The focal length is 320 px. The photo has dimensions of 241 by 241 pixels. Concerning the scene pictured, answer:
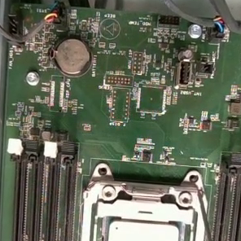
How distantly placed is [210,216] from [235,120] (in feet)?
0.202

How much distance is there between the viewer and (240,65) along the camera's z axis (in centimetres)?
19.5

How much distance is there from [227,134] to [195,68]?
0.147 feet

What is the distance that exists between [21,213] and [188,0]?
0.556 feet

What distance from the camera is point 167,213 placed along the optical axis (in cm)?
18.8

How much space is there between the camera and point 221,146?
0.195m

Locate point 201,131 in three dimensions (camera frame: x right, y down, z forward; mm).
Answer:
(49, 7, 195)

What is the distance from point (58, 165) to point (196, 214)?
0.089 meters

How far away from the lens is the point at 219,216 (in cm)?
19.0

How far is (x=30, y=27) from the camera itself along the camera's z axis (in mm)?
198

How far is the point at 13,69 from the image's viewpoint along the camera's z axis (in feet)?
0.650

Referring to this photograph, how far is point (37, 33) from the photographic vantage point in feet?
0.650

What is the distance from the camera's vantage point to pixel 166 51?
0.642 feet

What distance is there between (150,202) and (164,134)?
0.042m

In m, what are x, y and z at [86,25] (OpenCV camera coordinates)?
(-0.020, -0.056, 0.197)

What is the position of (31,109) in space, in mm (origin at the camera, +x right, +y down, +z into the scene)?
(-54, -6, 198)

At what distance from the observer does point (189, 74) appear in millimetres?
182

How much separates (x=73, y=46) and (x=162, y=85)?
2.24 inches
